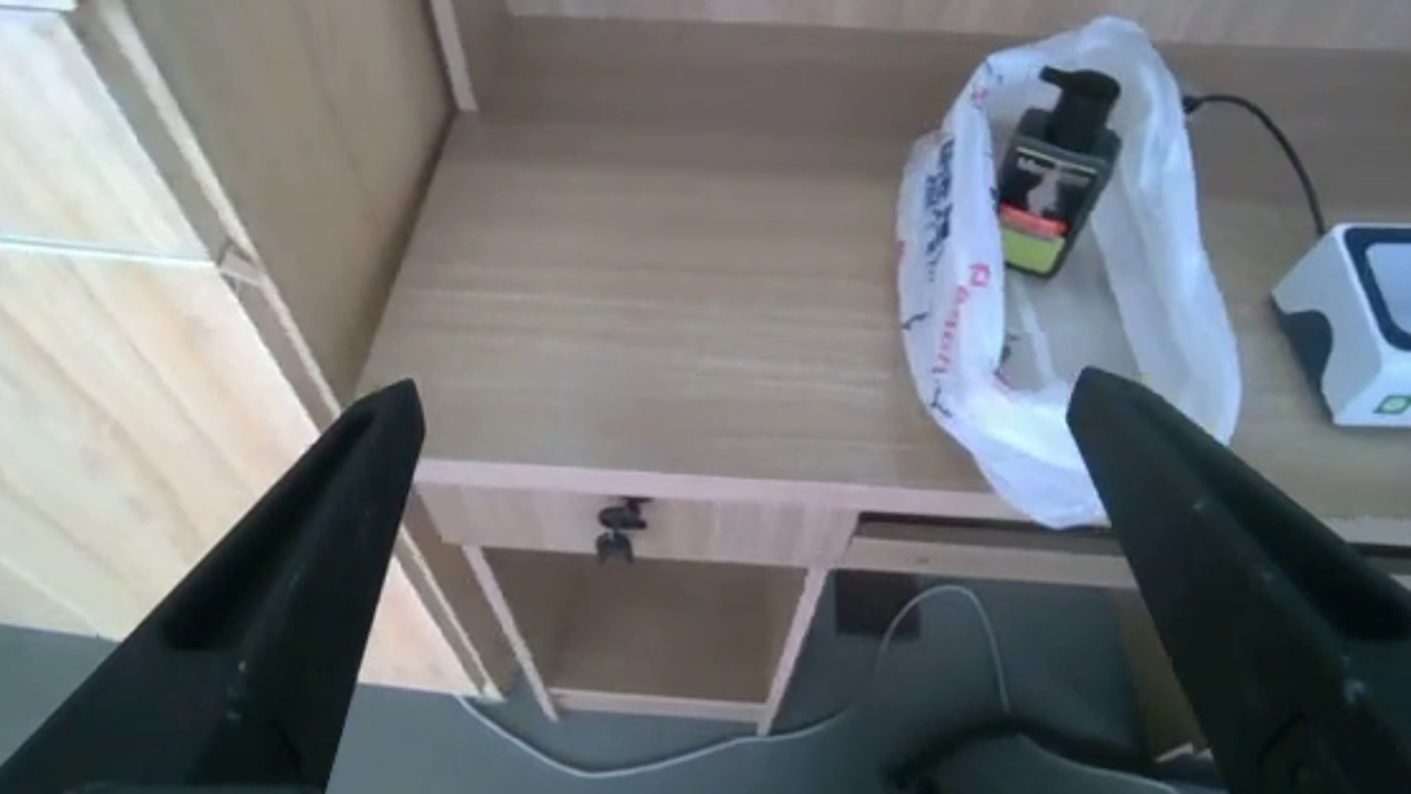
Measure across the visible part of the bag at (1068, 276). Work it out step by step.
Physical span ≈ 16.8 cm
Edges: (902, 314), (1202, 246)
Span in the image = √((1202 - 902)² + (314 - 246)²) = 308 px
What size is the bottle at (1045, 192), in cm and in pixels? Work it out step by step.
Physical span ≈ 12.9 cm
Edges: (1012, 268), (1098, 73)
Span in the image = √((1098 - 1012)² + (268 - 73)²) = 213 px
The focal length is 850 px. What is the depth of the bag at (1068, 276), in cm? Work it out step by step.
Distance from the camera = focal length · physical span / span in the image = 850 · 16.8 / 308 = 46.4 cm
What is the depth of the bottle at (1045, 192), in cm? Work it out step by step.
Distance from the camera = focal length · physical span / span in the image = 850 · 12.9 / 213 = 51.5 cm
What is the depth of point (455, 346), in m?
0.538
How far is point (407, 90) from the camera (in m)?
0.597
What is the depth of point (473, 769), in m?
1.078
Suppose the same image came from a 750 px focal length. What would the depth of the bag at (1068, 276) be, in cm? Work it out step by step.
Distance from the camera = focal length · physical span / span in the image = 750 · 16.8 / 308 = 40.9 cm
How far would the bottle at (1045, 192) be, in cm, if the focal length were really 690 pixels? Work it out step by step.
Distance from the camera = focal length · physical span / span in the image = 690 · 12.9 / 213 = 41.8 cm
